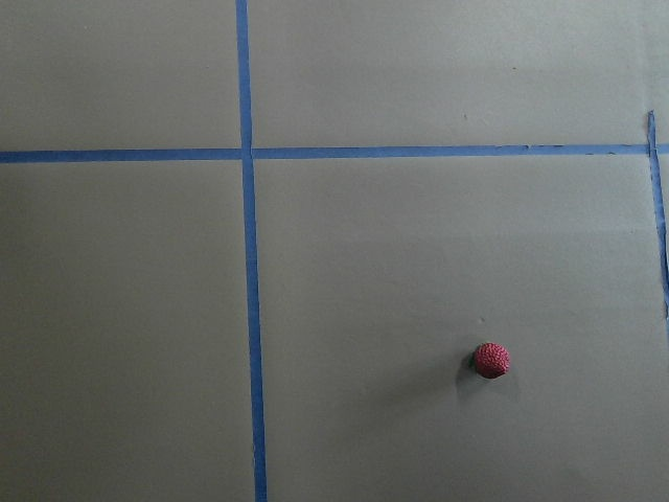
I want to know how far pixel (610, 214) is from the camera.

47 centimeters

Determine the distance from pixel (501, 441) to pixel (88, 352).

36 centimeters

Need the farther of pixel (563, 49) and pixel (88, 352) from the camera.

Pixel (563, 49)

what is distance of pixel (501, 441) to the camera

44 centimeters

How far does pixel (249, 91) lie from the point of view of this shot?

43 centimeters

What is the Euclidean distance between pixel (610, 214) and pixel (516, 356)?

17 centimeters

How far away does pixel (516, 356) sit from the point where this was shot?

45 centimeters

